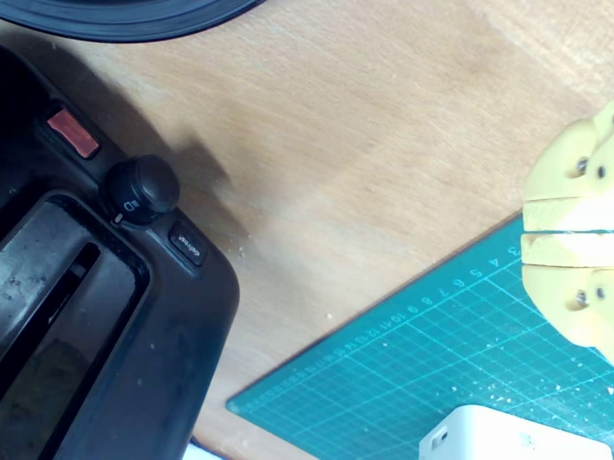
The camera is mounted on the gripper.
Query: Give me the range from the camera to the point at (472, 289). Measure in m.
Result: Approximately 0.349 m.
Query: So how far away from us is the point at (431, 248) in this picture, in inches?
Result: Approximately 13.3 in.
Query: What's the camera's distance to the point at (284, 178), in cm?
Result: Approximately 32.2 cm.
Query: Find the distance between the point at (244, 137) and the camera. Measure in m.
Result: Approximately 0.307 m.
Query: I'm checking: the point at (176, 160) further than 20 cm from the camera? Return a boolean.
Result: True
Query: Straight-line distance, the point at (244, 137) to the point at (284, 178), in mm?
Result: Approximately 39 mm.
